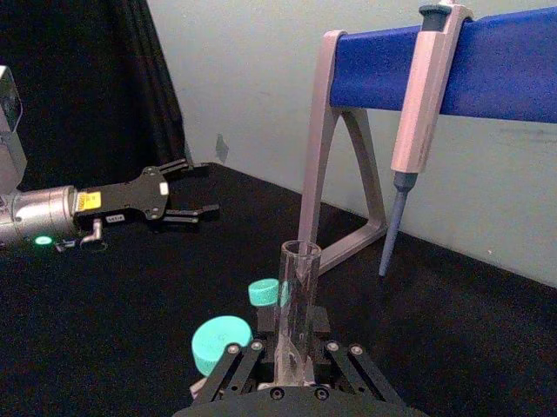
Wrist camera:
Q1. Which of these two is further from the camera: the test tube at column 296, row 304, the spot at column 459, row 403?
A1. spot at column 459, row 403

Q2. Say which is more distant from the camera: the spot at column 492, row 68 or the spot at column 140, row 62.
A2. spot at column 140, row 62

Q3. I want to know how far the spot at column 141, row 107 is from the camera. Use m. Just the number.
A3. 0.935

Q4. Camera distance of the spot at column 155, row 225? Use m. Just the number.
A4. 0.364

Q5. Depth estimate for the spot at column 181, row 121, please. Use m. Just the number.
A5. 0.975

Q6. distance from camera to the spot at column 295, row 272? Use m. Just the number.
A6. 0.137

